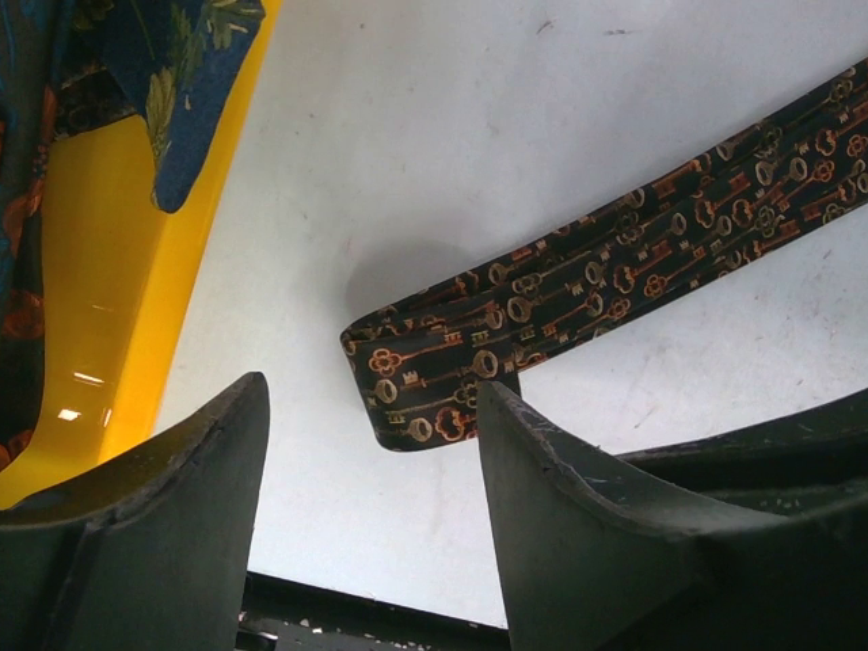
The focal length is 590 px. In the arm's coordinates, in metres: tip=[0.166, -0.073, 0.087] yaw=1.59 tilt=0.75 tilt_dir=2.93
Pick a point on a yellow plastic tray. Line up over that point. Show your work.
Yellow plastic tray: at (122, 250)
Spot straight below the gripper: (325, 338)
Offset right in the picture ≈ -0.073 m
Offset up in the picture ≈ 0.035 m
Picture right, in the arm's axes = (cos(yaw), sin(yaw)) = (cos(1.59), sin(1.59)) = (-0.019, 1.000)
Picture up, in the arm's axes = (-sin(yaw), cos(yaw)) = (-1.000, -0.019)
Move = offset right * picture right + offset up * picture up = -0.073 * (-0.019, 1.000) + 0.035 * (-1.000, -0.019) = (-0.034, -0.074) m
New position = tip + move = (0.166, -0.073) + (-0.034, -0.074) = (0.132, -0.147) m
Length of the move = sqrt((-0.034)^2 + (-0.074)^2) = 0.081 m
Lined up before moving (within 0.02 m)? 0.081 >= 0.02, so no
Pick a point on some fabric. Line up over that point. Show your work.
Fabric: at (853, 139)
Spot straight below the gripper: (325, 338)
Offset right in the picture ≈ 0.236 m
Offset up in the picture ≈ 0.081 m
Picture right, in the arm's axes = (cos(yaw), sin(yaw)) = (cos(1.59), sin(1.59)) = (-0.019, 1.000)
Picture up, in the arm's axes = (-sin(yaw), cos(yaw)) = (-1.000, -0.019)
Move = offset right * picture right + offset up * picture up = 0.236 * (-0.019, 1.000) + 0.081 * (-1.000, -0.019) = (-0.085, 0.234) m
New position = tip + move = (0.166, -0.073) + (-0.085, 0.234) = (0.081, 0.161) m
Length of the move = sqrt((-0.085)^2 + 0.234^2) = 0.249 m
Lined up before moving (within 0.02 m)? 0.249 >= 0.02, so no
